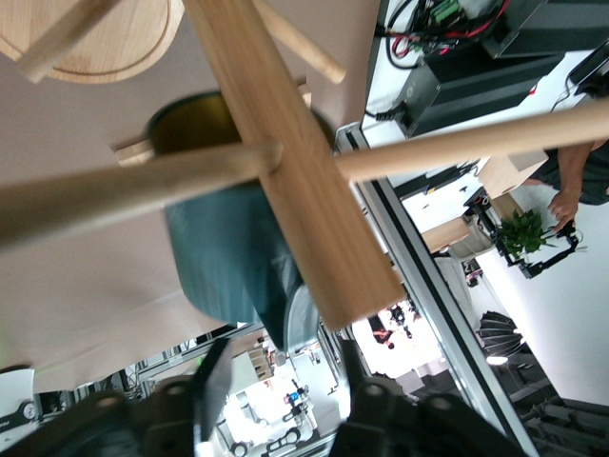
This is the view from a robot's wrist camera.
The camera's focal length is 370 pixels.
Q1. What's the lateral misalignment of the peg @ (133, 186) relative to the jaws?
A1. Left: 22 mm.

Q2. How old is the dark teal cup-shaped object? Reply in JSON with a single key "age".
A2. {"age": "can't tell from the photo"}

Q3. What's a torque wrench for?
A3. It tightens a bolt or nut to a specific torque so it's neither too loose nor overtightened.

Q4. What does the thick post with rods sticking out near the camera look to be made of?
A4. It looks like it's made of light-coloured wood.

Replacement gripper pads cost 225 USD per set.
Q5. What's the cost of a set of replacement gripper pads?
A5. A set of replacement gripper pads costs 225 USD.

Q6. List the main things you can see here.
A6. There's a wooden post with rods, a dark teal cup-like object, a round wooden piece, a tabletop, metal framing, black equipment with cables, a green plant, a person's arm and dark gripper jaws.

